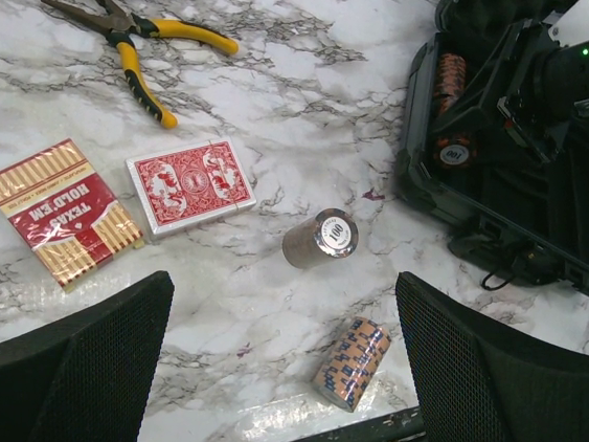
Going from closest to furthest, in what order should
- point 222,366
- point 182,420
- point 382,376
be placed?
point 182,420, point 222,366, point 382,376

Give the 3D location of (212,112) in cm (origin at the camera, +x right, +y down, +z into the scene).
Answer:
(-7.6, -10.0, 38.3)

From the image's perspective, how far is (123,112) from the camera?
35.0cm

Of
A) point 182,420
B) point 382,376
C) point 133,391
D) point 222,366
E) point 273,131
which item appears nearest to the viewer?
point 133,391

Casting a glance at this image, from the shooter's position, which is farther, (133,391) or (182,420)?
(182,420)

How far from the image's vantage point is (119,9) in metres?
0.365

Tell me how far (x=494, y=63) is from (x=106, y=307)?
1.232ft

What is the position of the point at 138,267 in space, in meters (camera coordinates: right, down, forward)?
(-0.121, 0.036, 0.320)

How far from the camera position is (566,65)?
30.6 cm

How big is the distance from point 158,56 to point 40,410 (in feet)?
1.191

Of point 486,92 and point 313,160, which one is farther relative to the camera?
point 313,160

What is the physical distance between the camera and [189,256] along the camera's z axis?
1.107 ft

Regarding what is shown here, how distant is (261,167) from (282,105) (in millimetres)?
75

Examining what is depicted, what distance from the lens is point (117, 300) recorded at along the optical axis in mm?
114

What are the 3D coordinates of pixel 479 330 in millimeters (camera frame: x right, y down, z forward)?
(42, 25, 90)

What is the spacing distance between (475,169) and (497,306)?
156 mm

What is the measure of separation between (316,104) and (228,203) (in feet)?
0.526

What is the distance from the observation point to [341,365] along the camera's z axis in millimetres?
325

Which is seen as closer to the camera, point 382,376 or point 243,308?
point 243,308

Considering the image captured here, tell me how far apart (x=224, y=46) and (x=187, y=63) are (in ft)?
0.126

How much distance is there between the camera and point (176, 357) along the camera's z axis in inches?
12.27

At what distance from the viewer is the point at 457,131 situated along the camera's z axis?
1.206 ft

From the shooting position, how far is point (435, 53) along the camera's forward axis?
1.479 ft
